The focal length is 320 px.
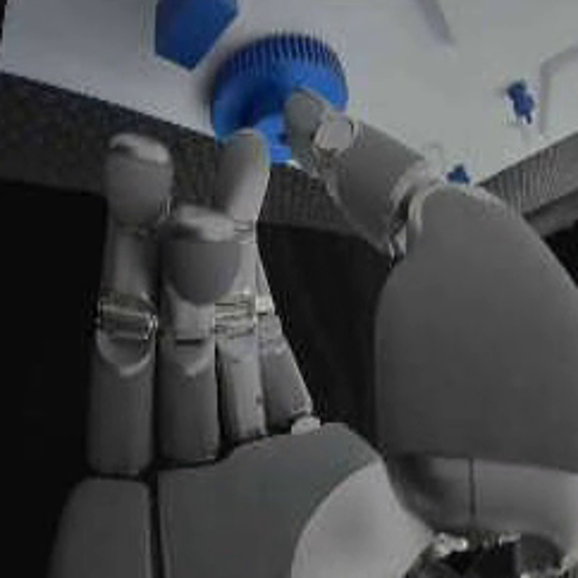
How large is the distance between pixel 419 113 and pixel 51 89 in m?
0.191

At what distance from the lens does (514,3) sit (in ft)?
0.286

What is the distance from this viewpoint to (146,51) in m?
0.099

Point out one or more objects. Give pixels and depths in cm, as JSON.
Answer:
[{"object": "blue block", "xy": [194, 3], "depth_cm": 6.0}, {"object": "gear", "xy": [280, 84], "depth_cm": 11.0}]

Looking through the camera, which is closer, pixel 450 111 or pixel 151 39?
pixel 151 39

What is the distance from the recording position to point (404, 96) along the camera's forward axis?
0.500ft

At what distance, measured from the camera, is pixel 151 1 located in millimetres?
81

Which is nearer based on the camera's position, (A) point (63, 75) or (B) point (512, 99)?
(A) point (63, 75)

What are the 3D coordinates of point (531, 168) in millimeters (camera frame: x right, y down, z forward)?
(301, -115, 317)

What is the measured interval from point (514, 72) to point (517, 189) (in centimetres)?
32.5

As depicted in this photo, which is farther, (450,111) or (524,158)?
(524,158)

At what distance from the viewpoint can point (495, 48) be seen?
0.121 m

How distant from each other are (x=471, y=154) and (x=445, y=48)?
0.148 m

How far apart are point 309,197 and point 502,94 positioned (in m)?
0.165

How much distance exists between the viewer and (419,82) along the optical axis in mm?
143

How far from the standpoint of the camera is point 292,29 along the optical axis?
103 mm

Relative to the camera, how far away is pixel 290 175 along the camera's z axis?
22.5cm

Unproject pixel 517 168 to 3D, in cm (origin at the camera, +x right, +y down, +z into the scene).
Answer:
(26.7, -10.9, 30.6)
